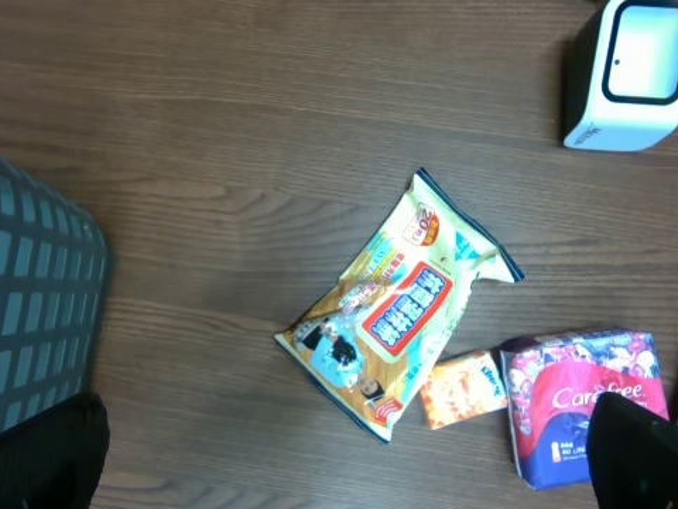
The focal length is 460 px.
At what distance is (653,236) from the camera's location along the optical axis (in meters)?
0.46

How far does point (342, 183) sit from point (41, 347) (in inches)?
11.41

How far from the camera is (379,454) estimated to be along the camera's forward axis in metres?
0.43

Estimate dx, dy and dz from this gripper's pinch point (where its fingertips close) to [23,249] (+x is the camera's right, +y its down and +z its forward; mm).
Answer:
(-198, -37, 192)

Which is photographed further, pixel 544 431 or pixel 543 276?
pixel 543 276

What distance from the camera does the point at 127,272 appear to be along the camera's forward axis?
0.45 m

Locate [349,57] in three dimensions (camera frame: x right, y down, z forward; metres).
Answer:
(0.011, -0.203, 0.473)

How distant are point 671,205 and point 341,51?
0.37m

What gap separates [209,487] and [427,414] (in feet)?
0.71

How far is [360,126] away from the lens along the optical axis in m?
0.47

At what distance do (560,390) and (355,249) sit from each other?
22.0cm

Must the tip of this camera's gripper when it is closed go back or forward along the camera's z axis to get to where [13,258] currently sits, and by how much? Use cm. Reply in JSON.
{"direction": "forward", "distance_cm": 18.1}

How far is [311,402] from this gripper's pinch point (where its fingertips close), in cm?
36.1

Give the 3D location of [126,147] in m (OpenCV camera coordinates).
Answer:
(-0.214, -0.107, 0.460)

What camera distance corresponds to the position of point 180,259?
0.45 m

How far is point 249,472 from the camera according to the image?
0.43 m

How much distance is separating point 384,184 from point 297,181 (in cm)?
8.8

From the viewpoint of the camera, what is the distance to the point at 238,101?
1.531 feet

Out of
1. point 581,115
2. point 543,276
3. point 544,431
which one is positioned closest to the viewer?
point 544,431

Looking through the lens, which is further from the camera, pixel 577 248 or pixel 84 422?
pixel 577 248

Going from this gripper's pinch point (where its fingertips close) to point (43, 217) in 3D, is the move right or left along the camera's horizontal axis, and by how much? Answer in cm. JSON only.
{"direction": "left", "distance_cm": 20.0}

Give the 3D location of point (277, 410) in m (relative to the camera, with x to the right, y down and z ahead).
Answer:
(-0.059, 0.149, 0.437)

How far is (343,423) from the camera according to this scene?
43.7 cm

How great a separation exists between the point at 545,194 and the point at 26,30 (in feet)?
1.84

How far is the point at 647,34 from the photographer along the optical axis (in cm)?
39.0

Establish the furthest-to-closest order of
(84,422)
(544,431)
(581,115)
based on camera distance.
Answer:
(581,115)
(544,431)
(84,422)

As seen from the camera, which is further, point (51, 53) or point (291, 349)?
point (51, 53)
